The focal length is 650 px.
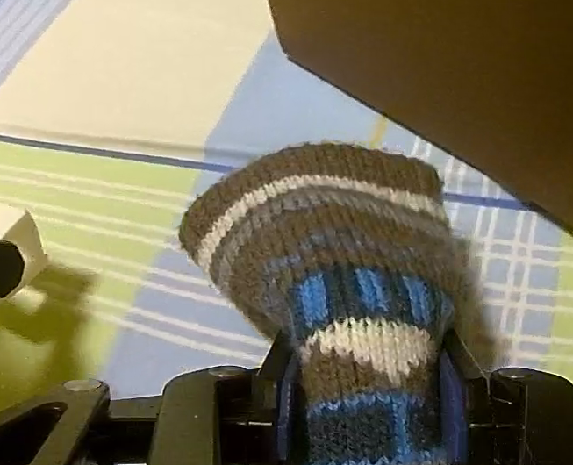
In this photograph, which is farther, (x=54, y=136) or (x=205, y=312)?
(x=54, y=136)

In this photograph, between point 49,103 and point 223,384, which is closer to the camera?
point 223,384

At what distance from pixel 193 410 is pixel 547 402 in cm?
4.8

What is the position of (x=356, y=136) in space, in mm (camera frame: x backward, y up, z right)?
(-258, 38, 28)

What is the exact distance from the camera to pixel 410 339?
0.377 feet

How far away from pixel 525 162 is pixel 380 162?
8.0cm

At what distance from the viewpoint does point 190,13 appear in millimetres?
333

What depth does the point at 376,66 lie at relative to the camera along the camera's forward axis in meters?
0.238

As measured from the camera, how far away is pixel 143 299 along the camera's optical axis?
0.237 metres

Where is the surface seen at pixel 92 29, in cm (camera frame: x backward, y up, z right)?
(-34.6, 11.1, -11.1)

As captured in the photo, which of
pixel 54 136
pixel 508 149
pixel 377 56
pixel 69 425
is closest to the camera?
pixel 69 425

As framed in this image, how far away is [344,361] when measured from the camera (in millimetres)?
112

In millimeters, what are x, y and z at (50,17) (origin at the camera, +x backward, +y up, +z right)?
(-366, 127, -146)

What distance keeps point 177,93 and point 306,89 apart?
0.062m

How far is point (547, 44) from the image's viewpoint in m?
0.160

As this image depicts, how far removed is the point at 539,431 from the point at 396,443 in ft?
0.105

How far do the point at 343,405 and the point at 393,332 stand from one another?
17mm

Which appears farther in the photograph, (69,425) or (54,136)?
(54,136)

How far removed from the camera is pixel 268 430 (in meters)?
0.094

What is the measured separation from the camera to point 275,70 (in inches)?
11.47

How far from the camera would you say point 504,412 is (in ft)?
0.308

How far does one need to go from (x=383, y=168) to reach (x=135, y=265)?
0.129 m

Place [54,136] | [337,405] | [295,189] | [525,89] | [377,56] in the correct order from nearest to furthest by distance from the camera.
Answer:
[337,405], [295,189], [525,89], [377,56], [54,136]
